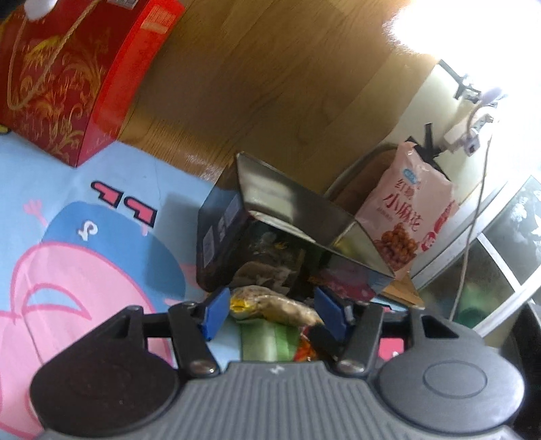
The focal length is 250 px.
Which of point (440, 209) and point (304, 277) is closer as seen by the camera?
point (304, 277)

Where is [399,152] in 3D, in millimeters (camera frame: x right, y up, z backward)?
(211, 136, -379)

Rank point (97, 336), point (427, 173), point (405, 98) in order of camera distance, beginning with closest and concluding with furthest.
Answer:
point (97, 336) < point (405, 98) < point (427, 173)

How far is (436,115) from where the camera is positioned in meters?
0.377

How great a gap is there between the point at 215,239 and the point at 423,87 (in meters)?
0.427

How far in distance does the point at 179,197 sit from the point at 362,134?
11.36 inches

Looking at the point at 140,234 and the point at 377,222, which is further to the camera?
the point at 377,222

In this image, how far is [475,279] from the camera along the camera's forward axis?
0.525 metres

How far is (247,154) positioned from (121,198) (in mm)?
138

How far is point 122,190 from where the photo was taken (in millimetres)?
217

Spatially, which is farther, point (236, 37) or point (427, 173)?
point (427, 173)

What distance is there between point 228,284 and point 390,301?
34.9 cm

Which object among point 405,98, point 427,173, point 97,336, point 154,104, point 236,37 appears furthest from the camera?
point 427,173

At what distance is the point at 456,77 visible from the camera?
1.046ft

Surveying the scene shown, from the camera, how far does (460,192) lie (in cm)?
53.7

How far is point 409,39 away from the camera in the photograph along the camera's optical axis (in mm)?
262

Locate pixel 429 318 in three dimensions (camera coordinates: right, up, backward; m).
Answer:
(0.057, -0.032, -0.077)

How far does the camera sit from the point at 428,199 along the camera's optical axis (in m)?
0.408

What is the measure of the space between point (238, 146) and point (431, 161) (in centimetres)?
38.6

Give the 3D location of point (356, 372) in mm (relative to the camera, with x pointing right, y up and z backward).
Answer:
(21, -37, -57)

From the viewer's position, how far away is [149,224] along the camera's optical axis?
0.697 feet

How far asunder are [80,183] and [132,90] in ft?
0.411

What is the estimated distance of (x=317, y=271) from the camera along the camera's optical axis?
22.1cm
